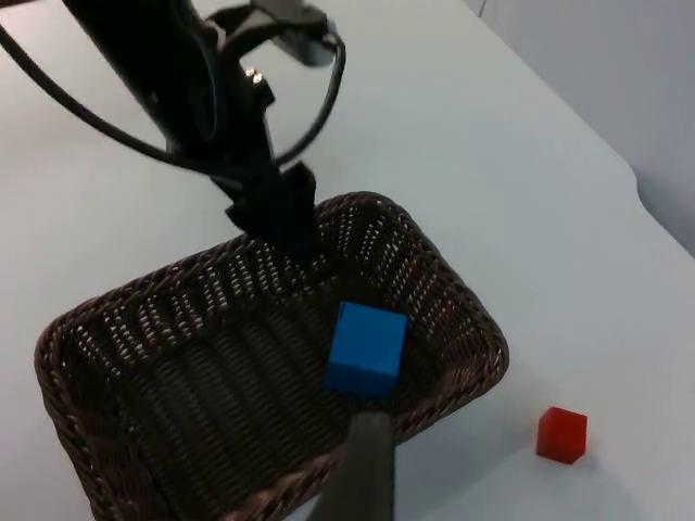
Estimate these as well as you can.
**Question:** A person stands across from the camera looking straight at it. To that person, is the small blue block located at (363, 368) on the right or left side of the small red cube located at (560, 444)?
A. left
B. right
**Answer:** B.

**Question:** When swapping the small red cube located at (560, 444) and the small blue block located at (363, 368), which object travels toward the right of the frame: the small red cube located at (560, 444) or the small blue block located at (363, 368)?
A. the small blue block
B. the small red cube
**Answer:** A.

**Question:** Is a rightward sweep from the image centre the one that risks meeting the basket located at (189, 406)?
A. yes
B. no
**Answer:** B.

